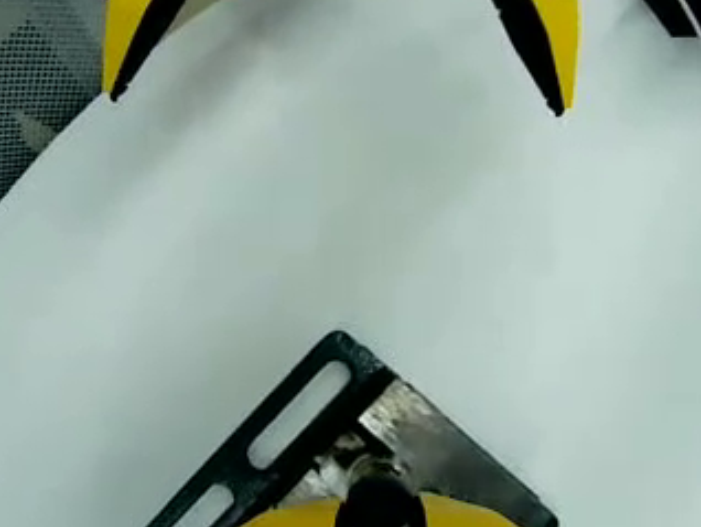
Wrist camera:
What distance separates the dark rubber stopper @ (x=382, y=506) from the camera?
11.6 cm
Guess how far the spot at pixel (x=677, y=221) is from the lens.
21.5 cm
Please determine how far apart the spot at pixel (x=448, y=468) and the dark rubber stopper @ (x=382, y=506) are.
3.4 cm
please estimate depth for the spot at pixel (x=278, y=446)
18.1 cm
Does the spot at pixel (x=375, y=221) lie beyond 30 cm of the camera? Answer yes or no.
No
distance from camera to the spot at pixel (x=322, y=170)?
21.3 cm
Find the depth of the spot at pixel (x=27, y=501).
16.9 cm
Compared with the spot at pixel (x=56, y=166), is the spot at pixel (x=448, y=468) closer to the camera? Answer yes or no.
Yes
